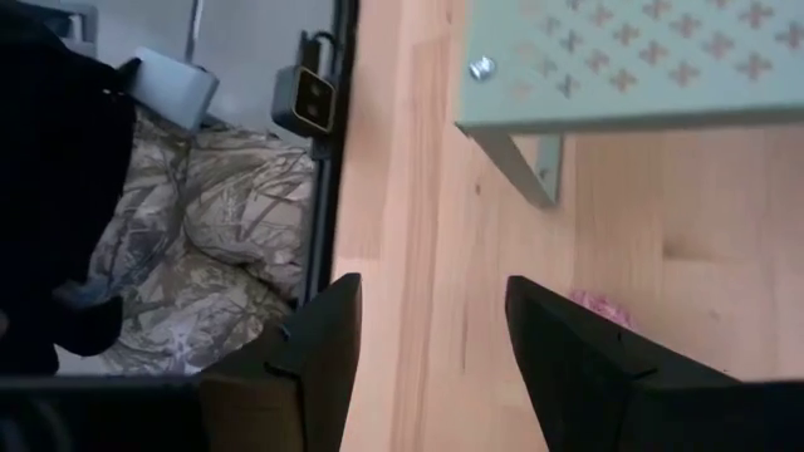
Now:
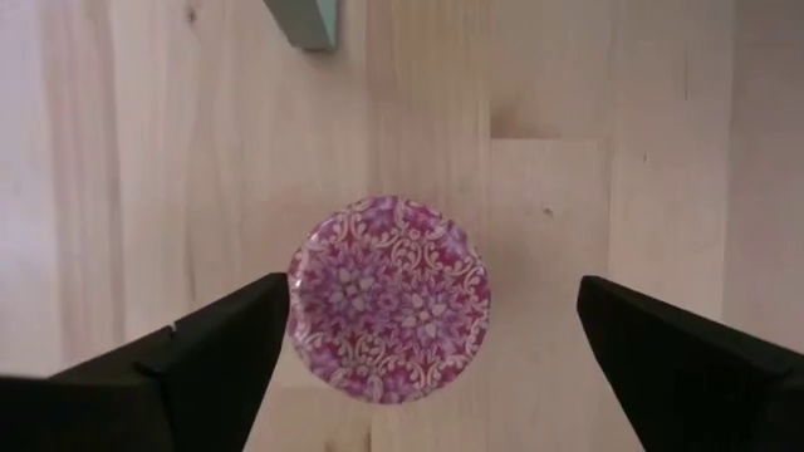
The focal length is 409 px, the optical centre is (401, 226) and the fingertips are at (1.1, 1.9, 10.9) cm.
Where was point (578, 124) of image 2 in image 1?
[739, 252]
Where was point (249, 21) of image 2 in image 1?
[507, 192]
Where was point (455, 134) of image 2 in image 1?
[635, 256]
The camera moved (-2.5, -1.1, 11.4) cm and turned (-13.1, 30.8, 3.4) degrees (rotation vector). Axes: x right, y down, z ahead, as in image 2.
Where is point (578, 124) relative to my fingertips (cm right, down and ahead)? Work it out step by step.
In image 1: (739, 252)
Lens distortion: small
Corrected for the turn = (739, 252) rotated by (13.1, -30.8, -3.4) degrees = (464, 150)
Parallax in x = 464 - 578 = -114 px
Pixels from centre = 464 - 401 = 63 px
Depth = (focal length · move right - pixels from centre · move ahead) / parallax = (409 · (-2.5) - 63 · 11.4) / (-114) = (-1022.5 - 718.2) / (-114) = -1740.7 / (-114) = 15.3 cm
Right of the camera = (x - centre x) · depth / focal length = (578 - 401) · 15.3 / 409 = 6.6 cm
Down from the camera = (y - centre y) · depth / focal length = (124 - 226) · 15.3 / 409 = -3.8 cm
Offset = (right, down, depth) - fingertips = (6.6, -3.8, 15.3) - (1.1, 1.9, 10.9) = (5.5, -5.7, 4.4) cm
Would closing now pinch that exact spot? no
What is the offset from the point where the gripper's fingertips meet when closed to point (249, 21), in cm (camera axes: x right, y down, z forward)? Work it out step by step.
In image 1: (507, 192)
Lens distortion: small
Corrected for the turn = (507, 192) rotated by (13.1, -30.8, -3.4) degrees = (275, 91)
Parallax in y = 91 - 21 = 70 px
Pixels from centre = 91 - 226 = -135 px
Depth = (focal length · move down - pixels from centre · move ahead) / parallax = (409 · (-1.1) - (-135) · 11.4) / 70 = (-449.9 - (-1539)) / 70 = 1089.1 / 70 = 15.6 cm
Right of the camera = (x - centre x) · depth / focal length = (249 - 401) · 15.6 / 409 = -5.8 cm
Down from the camera = (y - centre y) · depth / focal length = (21 - 226) · 15.6 / 409 = -7.8 cm
Offset = (right, down, depth) - fingertips = (-5.8, -7.8, 15.6) - (1.1, 1.9, 10.9) = (-6.9, -9.7, 4.7) cm
Would closing now pinch that exact spot? no
